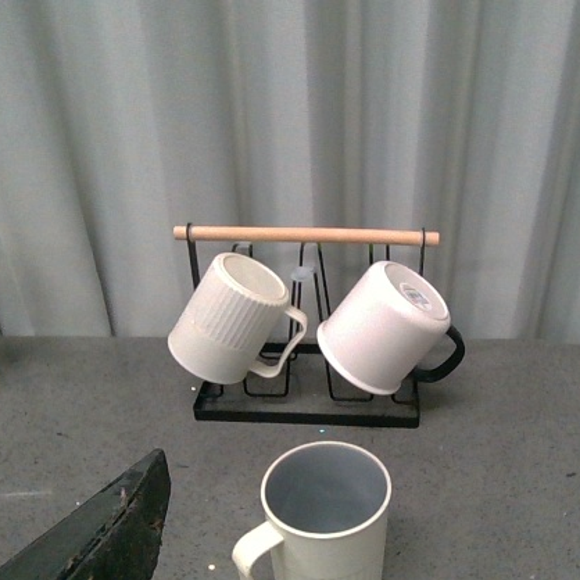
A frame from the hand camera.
[request] In which lateral direction, left or right, does the cup at [326, 491] sit relative to the gripper?
[reply] left
[request] Distance the end effector must still advance to draw even with the cup at [326, 491] in centimeters? Number only.
[reply] 22
[request] how much up/down does the arm need to go, in the gripper frame, to face the cup at [326, 491] straight on
In centimeters, please.
[reply] 23 down
